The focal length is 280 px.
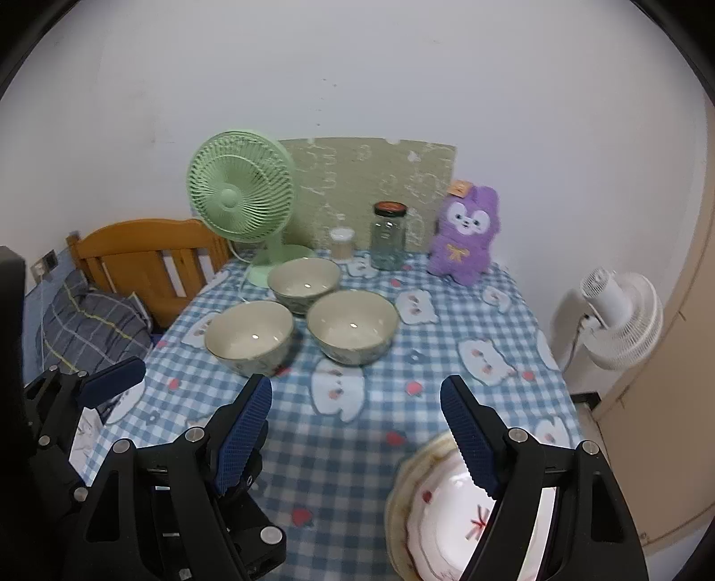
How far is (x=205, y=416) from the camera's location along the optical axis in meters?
0.313

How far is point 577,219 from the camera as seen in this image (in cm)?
53.3

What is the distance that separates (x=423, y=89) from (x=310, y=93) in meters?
0.241

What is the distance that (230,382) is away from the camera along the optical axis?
36.1cm

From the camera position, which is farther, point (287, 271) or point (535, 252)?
point (535, 252)

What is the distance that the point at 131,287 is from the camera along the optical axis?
2.662ft

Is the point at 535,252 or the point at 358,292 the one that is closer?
the point at 358,292

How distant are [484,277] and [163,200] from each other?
906 mm

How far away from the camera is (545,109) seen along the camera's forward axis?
0.389 m

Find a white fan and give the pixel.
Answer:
(621, 317)

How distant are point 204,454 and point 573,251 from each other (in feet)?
2.858

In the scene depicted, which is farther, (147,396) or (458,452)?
(147,396)

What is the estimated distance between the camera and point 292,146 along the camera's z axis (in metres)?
0.539

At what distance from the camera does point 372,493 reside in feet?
0.807

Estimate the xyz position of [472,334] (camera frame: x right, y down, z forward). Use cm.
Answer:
(20.2, 4.6, 44.3)

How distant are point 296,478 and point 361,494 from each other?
74 millimetres

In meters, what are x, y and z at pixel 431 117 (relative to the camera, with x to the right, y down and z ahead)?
(0.163, -0.404, 0.467)

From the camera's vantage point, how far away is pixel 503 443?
69 millimetres
